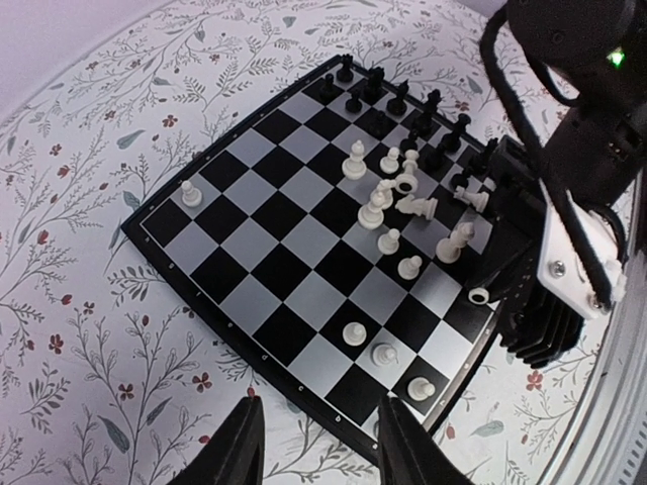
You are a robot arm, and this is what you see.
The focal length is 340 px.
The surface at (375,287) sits 23.9 cm from the camera.
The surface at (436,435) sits 21.3 cm from the camera.
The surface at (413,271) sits 23.9 cm from the camera.
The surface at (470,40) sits 40.7 cm from the camera.
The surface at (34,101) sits 32.6 cm from the camera.
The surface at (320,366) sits 21.6 cm from the camera.
